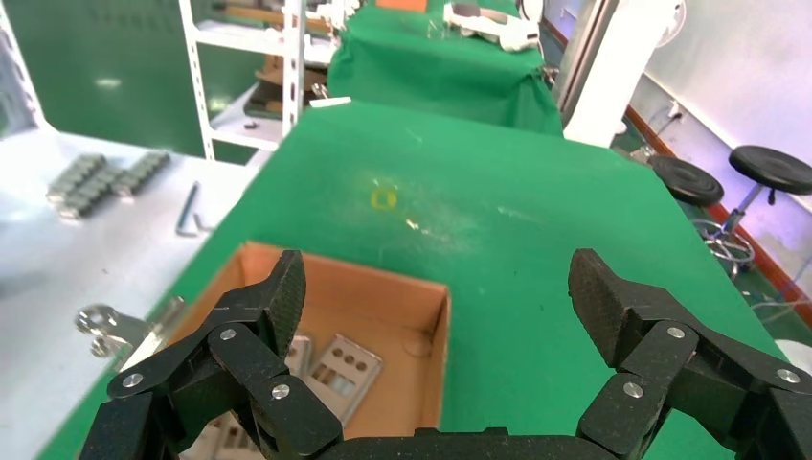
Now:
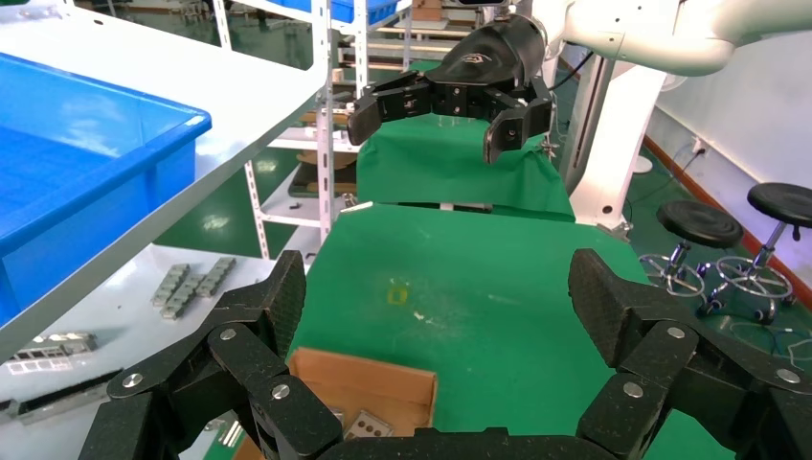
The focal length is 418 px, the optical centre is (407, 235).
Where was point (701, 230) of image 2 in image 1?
[682, 186]
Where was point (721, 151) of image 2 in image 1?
[697, 116]
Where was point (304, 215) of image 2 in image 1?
[262, 135]
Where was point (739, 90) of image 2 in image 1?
[725, 53]
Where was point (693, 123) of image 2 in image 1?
[673, 86]
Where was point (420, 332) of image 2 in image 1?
[416, 242]
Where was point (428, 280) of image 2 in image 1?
[422, 186]
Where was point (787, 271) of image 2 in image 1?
[749, 238]
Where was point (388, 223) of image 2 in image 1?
[370, 122]
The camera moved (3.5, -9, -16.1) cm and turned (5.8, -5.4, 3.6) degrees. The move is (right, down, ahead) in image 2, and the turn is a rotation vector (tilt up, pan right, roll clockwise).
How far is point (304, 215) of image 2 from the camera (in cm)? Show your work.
Same point in image 1: (262, 135)
Lens distortion: small
Corrected for the turn = (262, 135) rotated by (-5.8, 5.4, -3.6) degrees = (303, 189)
Disparity in y = 189 - 215 = -26 px
Pixels from centre = 189 - 235 = -46 px
Depth = (focal length * move down - pixels from centre * move ahead) / disparity = (418 * (-9) - (-46) * (-16.1)) / (-26) = (-3762 - 740.6) / (-26) = -4502.6 / (-26) = 173.2 cm
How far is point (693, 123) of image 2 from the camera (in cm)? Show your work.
Same point in image 1: (673, 86)
Lens distortion: small
Corrected for the turn = (673, 86) rotated by (-5.8, 5.4, -3.6) degrees = (712, 106)
Disparity in x = 712 - 693 = 19 px
Pixels from centre = 712 - 407 = 305 px
Depth = (focal length * move right - pixels from centre * move ahead) / disparity = (418 * 3.5 - 305 * (-16.1)) / 19 = (1463 - (-4910.5)) / 19 = 6373.5 / 19 = 335.4 cm
